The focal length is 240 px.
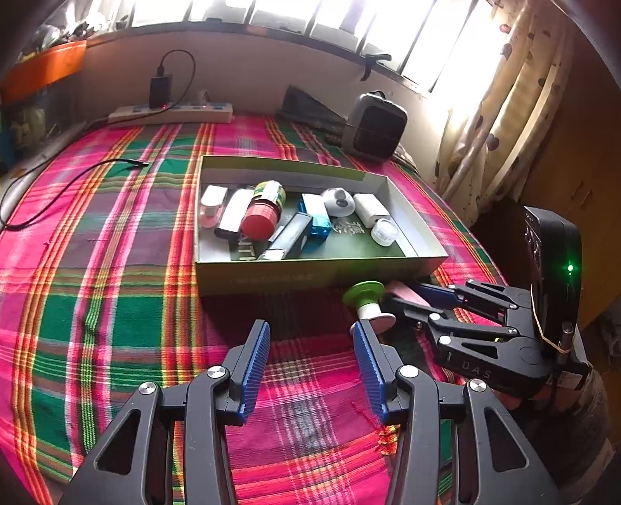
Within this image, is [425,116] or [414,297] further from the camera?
[425,116]

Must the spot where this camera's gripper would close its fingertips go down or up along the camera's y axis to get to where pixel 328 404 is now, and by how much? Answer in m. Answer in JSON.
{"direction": "down", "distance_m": 0.053}

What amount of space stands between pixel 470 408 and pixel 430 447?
0.92 inches

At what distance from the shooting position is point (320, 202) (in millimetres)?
242

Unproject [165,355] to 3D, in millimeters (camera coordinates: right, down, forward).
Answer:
(-88, 55, 119)

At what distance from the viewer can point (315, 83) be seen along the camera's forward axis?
1.472 feet

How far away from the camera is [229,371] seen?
3.06 inches

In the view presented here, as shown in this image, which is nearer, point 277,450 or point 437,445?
point 437,445

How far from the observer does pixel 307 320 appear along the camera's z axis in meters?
0.169

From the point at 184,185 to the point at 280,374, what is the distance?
21.2 centimetres

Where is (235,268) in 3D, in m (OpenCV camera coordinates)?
(-0.045, 0.002, 0.139)

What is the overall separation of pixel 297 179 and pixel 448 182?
512 millimetres

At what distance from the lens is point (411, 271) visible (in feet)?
0.727

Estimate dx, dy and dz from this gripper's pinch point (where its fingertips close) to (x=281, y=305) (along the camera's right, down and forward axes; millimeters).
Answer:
(-21, -5, 40)

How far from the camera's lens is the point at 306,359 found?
0.149 metres

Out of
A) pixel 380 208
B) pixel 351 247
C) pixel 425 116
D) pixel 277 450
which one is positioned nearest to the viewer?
pixel 277 450

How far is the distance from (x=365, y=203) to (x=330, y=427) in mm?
226

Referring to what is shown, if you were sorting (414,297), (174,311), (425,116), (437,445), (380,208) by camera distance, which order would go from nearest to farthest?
1. (437,445)
2. (174,311)
3. (414,297)
4. (380,208)
5. (425,116)

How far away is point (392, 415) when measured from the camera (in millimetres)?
63

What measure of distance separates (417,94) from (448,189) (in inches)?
11.91

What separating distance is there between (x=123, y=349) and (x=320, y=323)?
0.457 feet

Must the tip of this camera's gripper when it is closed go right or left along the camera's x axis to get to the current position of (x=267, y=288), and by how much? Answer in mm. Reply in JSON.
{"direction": "left", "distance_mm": 30}

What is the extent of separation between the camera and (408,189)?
1.357 ft

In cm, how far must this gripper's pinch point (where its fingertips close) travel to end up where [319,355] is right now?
3.6

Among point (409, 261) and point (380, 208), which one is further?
point (380, 208)

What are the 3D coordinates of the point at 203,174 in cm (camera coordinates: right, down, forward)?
(-11.2, -9.5, 22.2)

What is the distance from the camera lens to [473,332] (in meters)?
0.126
